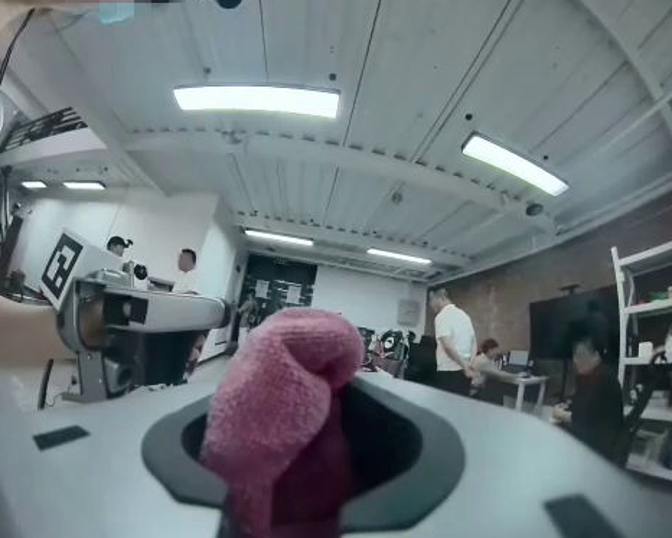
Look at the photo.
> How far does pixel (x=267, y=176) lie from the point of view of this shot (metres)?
2.816 metres.
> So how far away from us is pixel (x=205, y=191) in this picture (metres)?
3.205 metres.
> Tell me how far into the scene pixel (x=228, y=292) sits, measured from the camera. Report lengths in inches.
173.5 inches.
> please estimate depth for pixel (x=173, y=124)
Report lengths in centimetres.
179.9 centimetres.
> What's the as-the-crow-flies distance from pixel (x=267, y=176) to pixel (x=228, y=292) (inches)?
110.0 inches.
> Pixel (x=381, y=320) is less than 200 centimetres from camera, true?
No.
